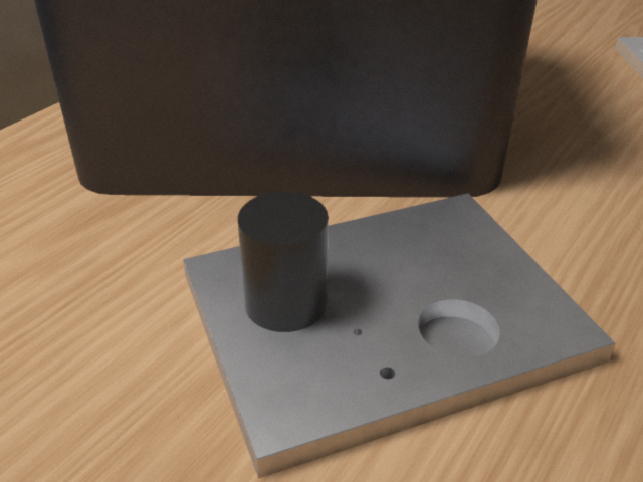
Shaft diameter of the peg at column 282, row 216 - 51mm
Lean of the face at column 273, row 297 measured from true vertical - 0 degrees
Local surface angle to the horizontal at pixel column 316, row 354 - 0 degrees
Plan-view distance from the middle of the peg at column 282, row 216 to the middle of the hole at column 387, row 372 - 81mm
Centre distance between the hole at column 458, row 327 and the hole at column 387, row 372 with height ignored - 58mm
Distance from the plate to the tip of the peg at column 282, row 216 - 66mm
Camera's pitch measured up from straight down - 52 degrees
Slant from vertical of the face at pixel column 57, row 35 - 0 degrees
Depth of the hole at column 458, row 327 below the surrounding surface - 15mm
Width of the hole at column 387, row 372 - 9mm
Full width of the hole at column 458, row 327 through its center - 48mm
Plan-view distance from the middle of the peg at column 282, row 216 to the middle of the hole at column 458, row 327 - 106mm
